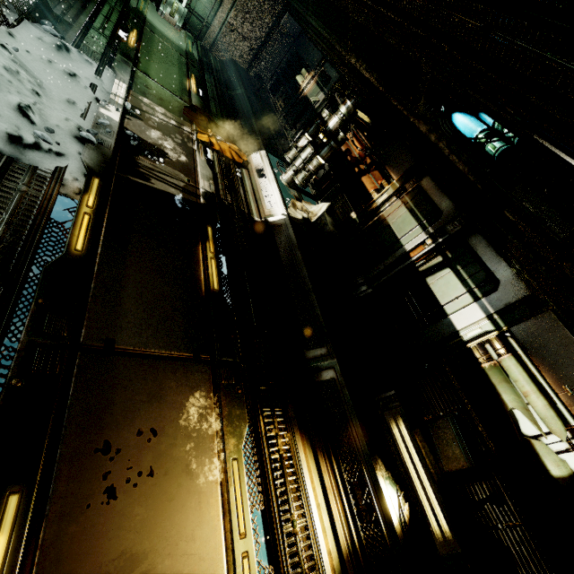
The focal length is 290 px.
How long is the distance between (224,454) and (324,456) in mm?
1553

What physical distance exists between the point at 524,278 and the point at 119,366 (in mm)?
5775

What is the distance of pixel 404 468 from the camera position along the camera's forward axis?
158 inches

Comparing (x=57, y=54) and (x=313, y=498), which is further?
(x=57, y=54)

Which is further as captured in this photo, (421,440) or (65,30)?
(65,30)

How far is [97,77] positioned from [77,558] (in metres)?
7.00

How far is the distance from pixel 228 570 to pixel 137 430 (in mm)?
1417

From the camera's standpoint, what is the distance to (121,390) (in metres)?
2.70

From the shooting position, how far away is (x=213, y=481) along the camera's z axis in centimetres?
278

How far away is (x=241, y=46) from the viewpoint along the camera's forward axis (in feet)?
41.0

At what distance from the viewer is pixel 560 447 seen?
3.97 metres

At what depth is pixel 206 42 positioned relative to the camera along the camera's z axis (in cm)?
1212

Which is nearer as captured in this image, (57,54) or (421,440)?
(421,440)

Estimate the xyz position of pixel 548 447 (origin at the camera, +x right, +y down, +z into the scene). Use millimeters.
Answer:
(3701, 2266, 4062)

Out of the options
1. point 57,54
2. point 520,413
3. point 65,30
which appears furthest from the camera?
point 65,30

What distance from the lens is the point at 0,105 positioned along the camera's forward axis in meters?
3.34

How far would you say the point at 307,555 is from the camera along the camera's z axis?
295 cm

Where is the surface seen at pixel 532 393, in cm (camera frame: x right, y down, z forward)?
(355, 154, 415)

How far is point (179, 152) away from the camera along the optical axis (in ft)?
19.3

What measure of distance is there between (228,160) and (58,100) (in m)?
3.53

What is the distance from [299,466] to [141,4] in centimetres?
1426

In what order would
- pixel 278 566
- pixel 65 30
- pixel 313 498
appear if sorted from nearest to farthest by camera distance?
pixel 278 566 → pixel 313 498 → pixel 65 30

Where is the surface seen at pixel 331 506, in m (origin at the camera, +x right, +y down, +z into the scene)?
(0.54, 2.67, 3.50)
